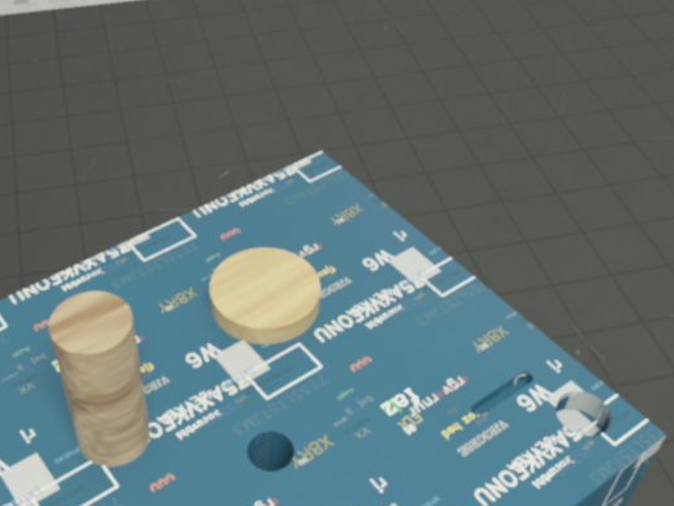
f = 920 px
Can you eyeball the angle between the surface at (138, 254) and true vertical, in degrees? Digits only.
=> 90
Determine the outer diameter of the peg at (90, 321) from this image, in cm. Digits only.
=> 1.9
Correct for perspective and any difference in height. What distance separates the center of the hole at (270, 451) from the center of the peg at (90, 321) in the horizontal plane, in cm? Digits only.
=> 4.2
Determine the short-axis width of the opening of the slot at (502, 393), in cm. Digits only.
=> 0.4
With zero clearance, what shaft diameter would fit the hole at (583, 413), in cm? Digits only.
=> 1.5
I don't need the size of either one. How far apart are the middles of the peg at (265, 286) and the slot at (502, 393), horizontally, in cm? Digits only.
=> 7.4
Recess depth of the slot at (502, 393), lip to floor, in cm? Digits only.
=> 0.4
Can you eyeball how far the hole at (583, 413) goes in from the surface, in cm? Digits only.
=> 0.8
